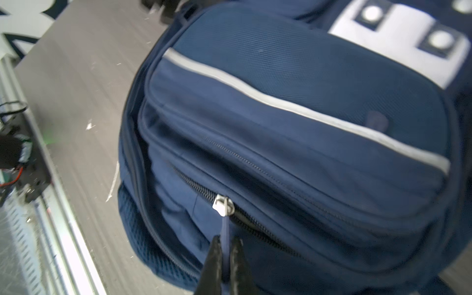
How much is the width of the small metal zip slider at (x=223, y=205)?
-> 0.016 meters
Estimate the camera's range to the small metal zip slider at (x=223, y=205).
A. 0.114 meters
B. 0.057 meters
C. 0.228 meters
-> A. 0.114 meters
